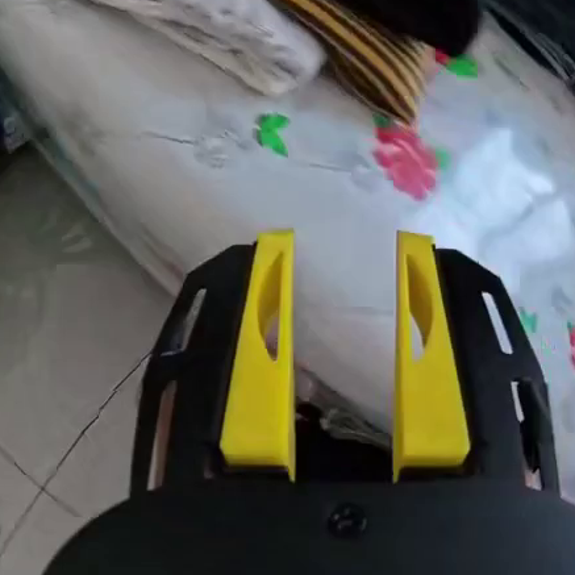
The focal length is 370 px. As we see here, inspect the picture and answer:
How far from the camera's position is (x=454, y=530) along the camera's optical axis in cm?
4.6

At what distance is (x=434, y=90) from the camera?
338 millimetres

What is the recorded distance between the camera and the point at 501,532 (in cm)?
4.4

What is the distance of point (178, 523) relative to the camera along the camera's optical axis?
53mm

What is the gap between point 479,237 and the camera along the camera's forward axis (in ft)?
1.014

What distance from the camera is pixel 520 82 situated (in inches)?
16.52

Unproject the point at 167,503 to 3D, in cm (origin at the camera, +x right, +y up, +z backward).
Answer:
(-2.1, -3.6, -5.6)

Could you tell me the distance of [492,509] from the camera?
4.7 centimetres

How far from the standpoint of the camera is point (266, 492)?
0.056m

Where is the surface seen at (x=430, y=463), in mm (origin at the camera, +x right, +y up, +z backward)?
(26, -34, -63)

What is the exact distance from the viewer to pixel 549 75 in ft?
1.588

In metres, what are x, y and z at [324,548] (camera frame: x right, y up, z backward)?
(0.004, -0.039, -0.048)
